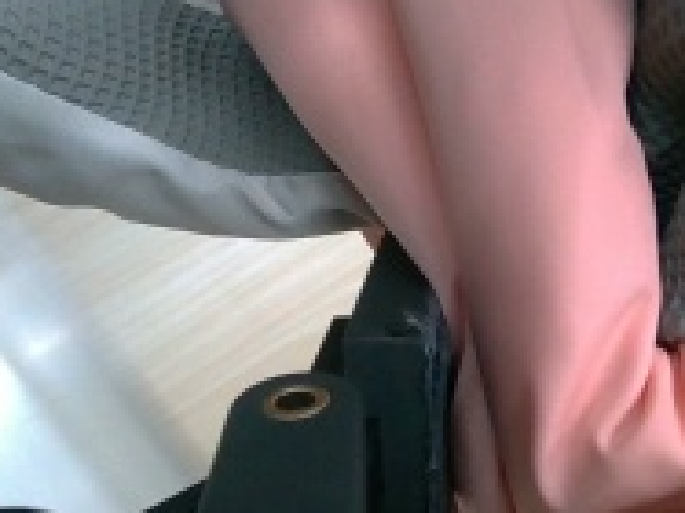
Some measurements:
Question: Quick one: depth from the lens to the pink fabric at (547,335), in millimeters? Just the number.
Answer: 70

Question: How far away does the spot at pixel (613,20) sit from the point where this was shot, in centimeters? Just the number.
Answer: 6.9

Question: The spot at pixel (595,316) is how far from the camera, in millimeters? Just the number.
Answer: 69

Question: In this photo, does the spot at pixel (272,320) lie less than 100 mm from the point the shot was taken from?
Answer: no

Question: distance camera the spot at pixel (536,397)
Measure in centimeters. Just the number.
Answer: 7.1

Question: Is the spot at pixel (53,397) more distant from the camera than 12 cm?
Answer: yes

